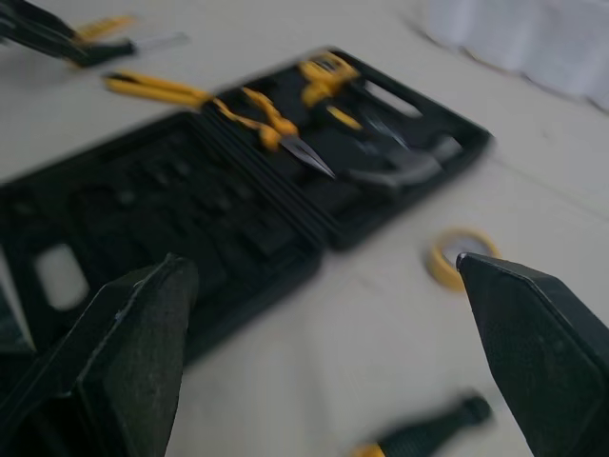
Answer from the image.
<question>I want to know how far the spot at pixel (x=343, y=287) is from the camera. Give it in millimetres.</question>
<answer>277mm</answer>
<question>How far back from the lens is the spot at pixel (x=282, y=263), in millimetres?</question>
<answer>274mm</answer>
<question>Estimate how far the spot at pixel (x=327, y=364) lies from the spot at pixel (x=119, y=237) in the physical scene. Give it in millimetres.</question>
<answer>184mm</answer>
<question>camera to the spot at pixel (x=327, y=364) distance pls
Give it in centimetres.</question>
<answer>24.2cm</answer>
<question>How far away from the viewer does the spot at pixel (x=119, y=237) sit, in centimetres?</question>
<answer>28.8cm</answer>
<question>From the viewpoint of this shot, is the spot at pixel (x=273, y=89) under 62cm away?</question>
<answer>yes</answer>
